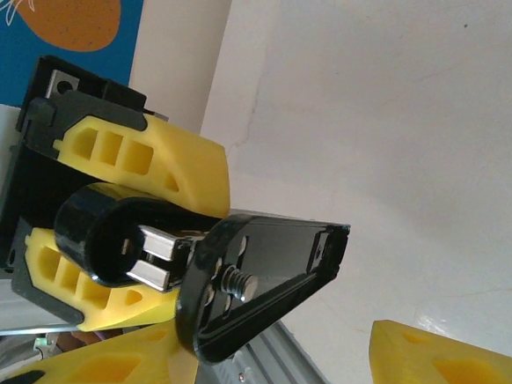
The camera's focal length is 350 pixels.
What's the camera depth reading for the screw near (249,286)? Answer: The screw near (249,286) sits about 3.2 inches away.
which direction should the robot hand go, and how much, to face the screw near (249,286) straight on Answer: 0.3 inches to the left and 0.8 inches up, then it's aligned.
